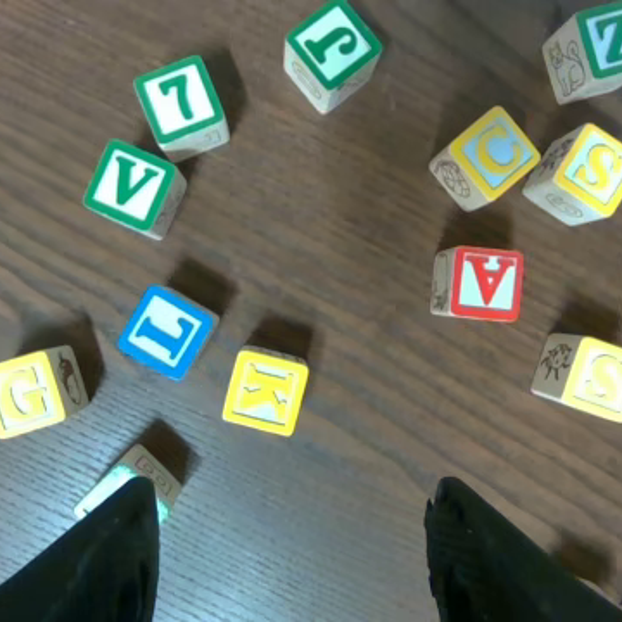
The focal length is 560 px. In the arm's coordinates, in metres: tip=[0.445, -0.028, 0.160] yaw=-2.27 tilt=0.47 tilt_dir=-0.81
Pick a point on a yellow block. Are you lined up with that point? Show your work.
Yellow block: pixel (268, 374)
Spot straight below the gripper: (267, 398)
Error right in the image ≈ 0.000 m
Error up in the image ≈ 0.011 m
Image right, in the arm's axes = (cos(yaw), sin(yaw)) = (cos(-2.27), sin(-2.27)) = (-0.644, -0.765)
Image up, in the arm's axes = (-sin(yaw), cos(yaw)) = (0.765, -0.644)
Move = error right × image right + error up × image up = 0.000 × (-0.644, -0.765) + 0.011 × (0.765, -0.644) = (0.008, -0.007) m
Target = tip + move = (0.445, -0.028) + (0.008, -0.007) = (0.453, -0.035) m
Distance to move = √(0.008² + (-0.007)²) = 0.011 m
Lined up (within 0.02 m)? 0.011 < 0.02, so yes
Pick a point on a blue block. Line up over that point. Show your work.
Blue block: pixel (171, 325)
Spot straight below the gripper: (267, 398)
Error right in the image ≈ -0.039 m
Error up in the image ≈ 0.030 m
Image right, in the arm's axes = (cos(yaw), sin(yaw)) = (cos(-2.27), sin(-2.27)) = (-0.644, -0.765)
Image up, in the arm's axes = (-sin(yaw), cos(yaw)) = (0.765, -0.644)
Move = error right × image right + error up × image up = -0.039 × (-0.644, -0.765) + 0.030 × (0.765, -0.644) = (0.048, 0.011) m
Target = tip + move = (0.445, -0.028) + (0.048, 0.011) = (0.493, -0.017) m
Distance to move = √(0.048² + 0.011²) = 0.049 m
Lined up before the move (within 0.02 m)? 0.049 ≥ 0.02, so no
